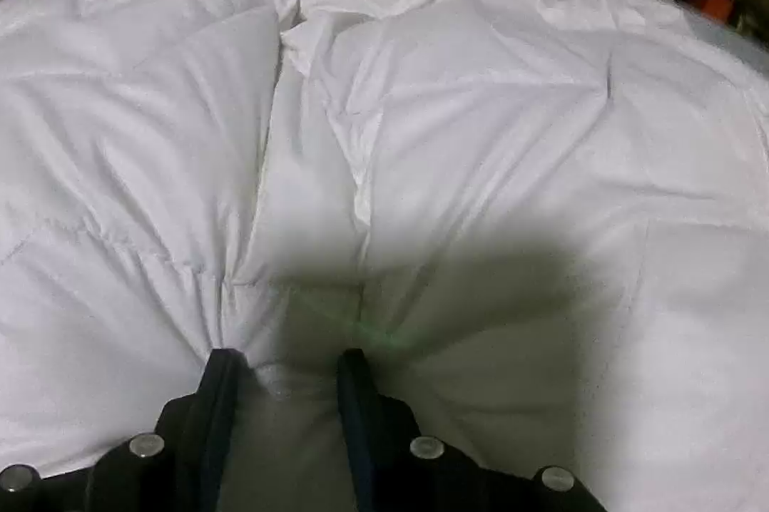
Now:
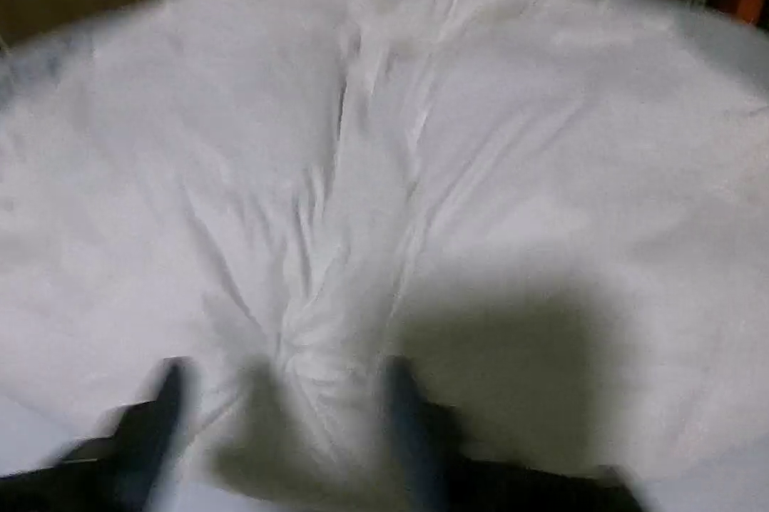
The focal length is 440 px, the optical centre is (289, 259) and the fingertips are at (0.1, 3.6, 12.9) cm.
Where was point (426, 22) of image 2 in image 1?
out of view
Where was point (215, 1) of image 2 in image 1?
out of view
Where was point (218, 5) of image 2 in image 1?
out of view
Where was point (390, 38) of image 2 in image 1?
[336, 8]
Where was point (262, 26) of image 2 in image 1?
out of view
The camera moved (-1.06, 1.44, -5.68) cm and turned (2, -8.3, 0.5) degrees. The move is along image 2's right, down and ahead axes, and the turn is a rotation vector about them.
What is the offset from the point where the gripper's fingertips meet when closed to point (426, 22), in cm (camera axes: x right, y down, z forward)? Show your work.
Match in image 1: out of view, so can't triangulate
Depth by eye ≈ 21.6 cm
Right of the camera ≈ 7.9 cm
Down from the camera ≈ -13.6 cm
Offset = (right, down, depth) - fingertips = (7.9, -13.6, 21.6) - (0.1, 3.6, 12.9) = (7.8, -17.2, 8.7) cm
If I closed now, would that point be between the fingertips? no
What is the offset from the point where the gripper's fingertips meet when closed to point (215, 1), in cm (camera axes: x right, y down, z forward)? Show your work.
Match in image 1: out of view, so can't triangulate
Depth by eye ≈ 26.5 cm
Right of the camera ≈ -5.1 cm
Down from the camera ≈ -18.0 cm
Offset = (right, down, depth) - fingertips = (-5.1, -18.0, 26.5) - (0.1, 3.6, 12.9) = (-5.2, -21.6, 13.6) cm
If I closed now, would that point be between the fingertips? no
